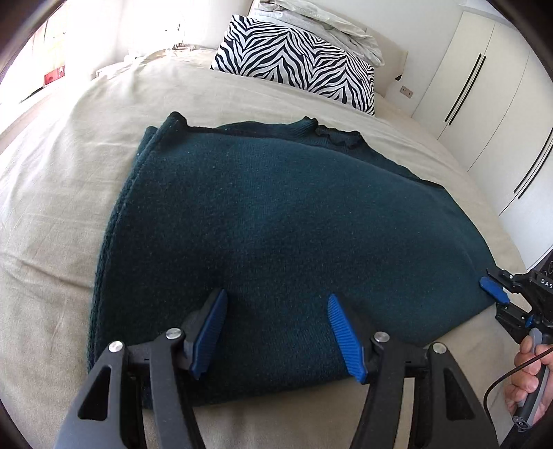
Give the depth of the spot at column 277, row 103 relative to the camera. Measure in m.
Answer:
0.343 m
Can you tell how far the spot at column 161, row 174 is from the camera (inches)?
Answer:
5.5 in
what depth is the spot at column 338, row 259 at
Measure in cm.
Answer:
14.2 cm
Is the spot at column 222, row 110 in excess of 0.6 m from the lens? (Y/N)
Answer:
N
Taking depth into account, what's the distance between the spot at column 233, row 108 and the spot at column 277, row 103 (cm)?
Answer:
11.0 cm
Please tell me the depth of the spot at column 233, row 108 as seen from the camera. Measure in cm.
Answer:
27.7 cm
